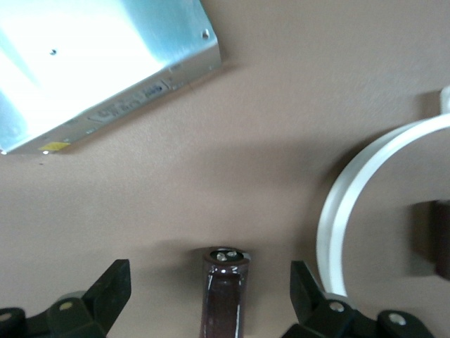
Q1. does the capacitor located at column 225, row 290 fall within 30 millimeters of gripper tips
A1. yes

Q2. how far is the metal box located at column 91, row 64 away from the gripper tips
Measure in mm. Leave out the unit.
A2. 134

